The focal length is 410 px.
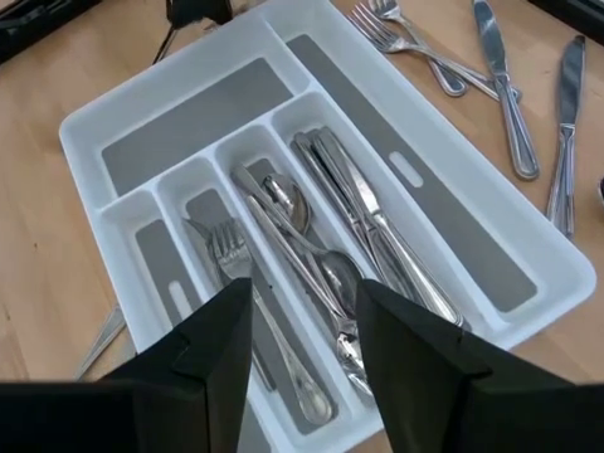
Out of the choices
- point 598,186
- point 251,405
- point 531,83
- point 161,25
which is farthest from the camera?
point 161,25

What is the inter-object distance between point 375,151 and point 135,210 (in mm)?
235

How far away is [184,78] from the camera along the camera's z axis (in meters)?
0.436

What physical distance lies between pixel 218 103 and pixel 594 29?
0.376 meters

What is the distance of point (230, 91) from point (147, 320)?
258mm

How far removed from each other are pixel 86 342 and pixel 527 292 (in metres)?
0.376

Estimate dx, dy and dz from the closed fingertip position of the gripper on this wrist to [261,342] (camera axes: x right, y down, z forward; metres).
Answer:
(-0.037, 0.078, 0.228)

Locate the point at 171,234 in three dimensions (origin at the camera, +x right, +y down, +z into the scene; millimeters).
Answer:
(-118, 7, 363)

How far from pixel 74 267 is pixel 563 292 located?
16.41 inches

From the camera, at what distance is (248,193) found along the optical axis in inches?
15.39

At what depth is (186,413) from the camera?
47 mm

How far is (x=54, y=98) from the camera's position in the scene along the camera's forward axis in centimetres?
48.4

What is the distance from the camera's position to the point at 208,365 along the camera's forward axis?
2.33 inches

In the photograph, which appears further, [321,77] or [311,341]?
[321,77]

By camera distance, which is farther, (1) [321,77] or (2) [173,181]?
(1) [321,77]

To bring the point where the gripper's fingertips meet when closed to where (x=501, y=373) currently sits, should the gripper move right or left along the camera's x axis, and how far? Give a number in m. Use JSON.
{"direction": "right", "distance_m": 0.027}

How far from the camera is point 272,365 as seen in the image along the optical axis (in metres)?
0.330

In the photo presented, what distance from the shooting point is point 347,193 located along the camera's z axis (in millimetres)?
372

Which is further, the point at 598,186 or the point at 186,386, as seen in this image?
the point at 598,186

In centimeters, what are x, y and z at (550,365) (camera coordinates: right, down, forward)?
(18.1, 10.1, 31.0)

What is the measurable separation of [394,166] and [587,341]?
0.655ft

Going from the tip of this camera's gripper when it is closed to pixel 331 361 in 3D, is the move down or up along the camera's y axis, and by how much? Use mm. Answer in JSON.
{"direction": "down", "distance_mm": 87}

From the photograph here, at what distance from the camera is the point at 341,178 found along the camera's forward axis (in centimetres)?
37.9

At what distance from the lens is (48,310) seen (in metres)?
0.375

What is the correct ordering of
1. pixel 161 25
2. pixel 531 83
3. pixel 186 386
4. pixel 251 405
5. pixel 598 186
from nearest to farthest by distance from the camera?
pixel 186 386
pixel 251 405
pixel 598 186
pixel 531 83
pixel 161 25

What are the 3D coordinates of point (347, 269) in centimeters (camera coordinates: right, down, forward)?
(3.8, 3.6, 34.7)

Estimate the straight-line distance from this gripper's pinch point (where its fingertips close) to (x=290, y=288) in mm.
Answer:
236
